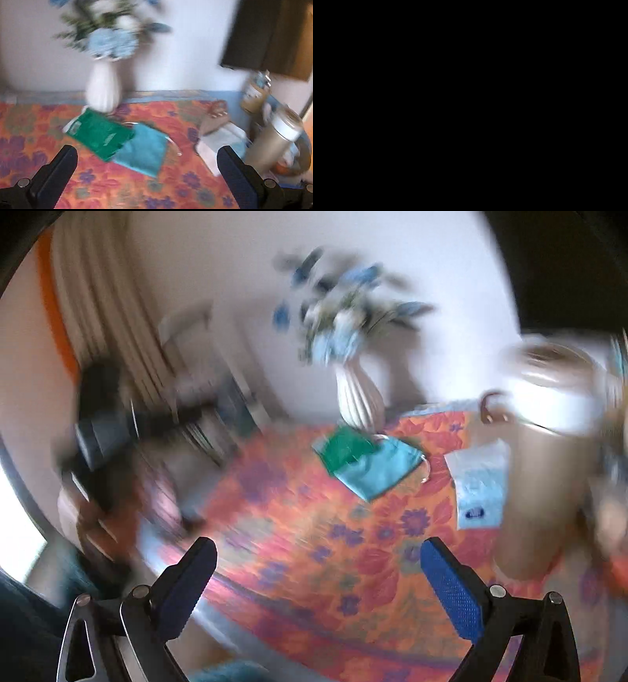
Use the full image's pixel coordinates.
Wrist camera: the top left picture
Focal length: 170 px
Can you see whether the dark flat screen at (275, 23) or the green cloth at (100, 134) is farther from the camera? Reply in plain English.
Between the green cloth at (100, 134) and the dark flat screen at (275, 23), the one that lies farther from the camera is the dark flat screen.
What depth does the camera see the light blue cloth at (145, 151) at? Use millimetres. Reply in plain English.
The camera is separated from the light blue cloth at (145, 151) by 353 mm.
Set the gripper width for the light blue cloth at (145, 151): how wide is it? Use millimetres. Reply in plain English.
The light blue cloth at (145, 151) has a width of 92 mm.
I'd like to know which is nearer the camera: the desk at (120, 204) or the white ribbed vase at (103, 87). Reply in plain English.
Comparing the desk at (120, 204) and the white ribbed vase at (103, 87), the smaller distance from the camera belongs to the desk.
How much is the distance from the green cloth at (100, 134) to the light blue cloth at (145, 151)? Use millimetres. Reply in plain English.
The distance separating the green cloth at (100, 134) and the light blue cloth at (145, 151) is roughly 102 mm.
